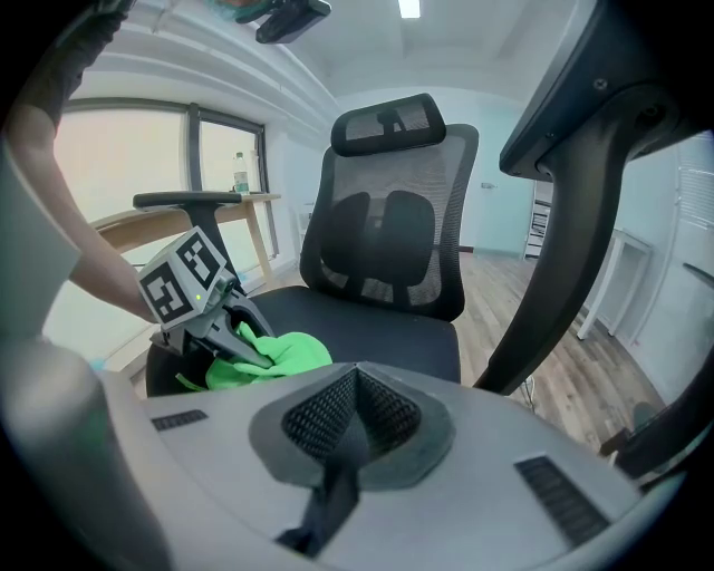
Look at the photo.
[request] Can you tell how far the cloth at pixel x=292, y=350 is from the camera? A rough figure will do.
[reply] 22 cm
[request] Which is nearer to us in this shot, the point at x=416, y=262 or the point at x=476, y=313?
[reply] the point at x=416, y=262
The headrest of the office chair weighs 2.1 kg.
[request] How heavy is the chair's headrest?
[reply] 2.1 kg
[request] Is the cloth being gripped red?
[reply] No, it's bright green.
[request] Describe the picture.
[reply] A fisheye view shows a gripper with black-and-white markers holding a green cloth on the seat of a black mesh office chair, in a bright room with a wooden floor.
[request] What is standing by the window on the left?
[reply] A clear plastic bottle
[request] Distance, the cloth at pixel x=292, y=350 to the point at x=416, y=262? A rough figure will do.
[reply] 32 cm
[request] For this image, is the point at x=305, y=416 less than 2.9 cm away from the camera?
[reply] no
